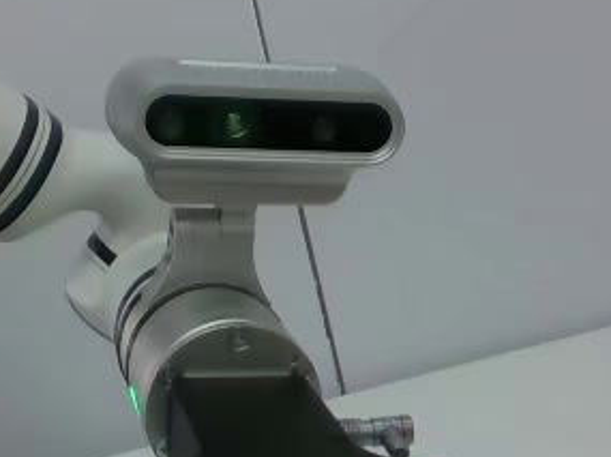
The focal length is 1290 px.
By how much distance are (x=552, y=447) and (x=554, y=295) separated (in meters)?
0.222

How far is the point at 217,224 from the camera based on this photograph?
49.5 centimetres

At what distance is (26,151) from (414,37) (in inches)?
14.74

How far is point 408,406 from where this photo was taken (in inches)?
32.11

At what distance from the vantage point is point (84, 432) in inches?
34.01

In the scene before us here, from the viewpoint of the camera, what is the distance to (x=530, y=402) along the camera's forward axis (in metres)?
0.772

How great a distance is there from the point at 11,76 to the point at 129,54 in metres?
0.076

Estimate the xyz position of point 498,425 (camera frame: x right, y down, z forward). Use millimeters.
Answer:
(110, 113, 742)

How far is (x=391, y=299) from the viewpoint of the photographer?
88.3 centimetres

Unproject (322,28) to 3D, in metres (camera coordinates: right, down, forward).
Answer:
(0.011, -0.129, 0.853)

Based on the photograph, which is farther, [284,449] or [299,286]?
[299,286]

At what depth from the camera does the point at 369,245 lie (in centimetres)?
87.6

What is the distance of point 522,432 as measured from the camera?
28.56 inches

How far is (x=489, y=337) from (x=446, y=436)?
0.165 metres

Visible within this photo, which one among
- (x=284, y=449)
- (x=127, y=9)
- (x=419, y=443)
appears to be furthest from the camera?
(x=127, y=9)

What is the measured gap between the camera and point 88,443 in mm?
865

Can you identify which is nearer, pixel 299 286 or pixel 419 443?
pixel 419 443

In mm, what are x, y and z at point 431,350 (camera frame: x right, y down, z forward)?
(87, 84, 892)

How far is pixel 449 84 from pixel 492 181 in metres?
0.071

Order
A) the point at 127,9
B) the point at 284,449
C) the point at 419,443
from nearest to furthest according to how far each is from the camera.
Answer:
the point at 284,449, the point at 419,443, the point at 127,9

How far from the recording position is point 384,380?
0.890 metres

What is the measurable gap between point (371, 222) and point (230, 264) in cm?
38.2
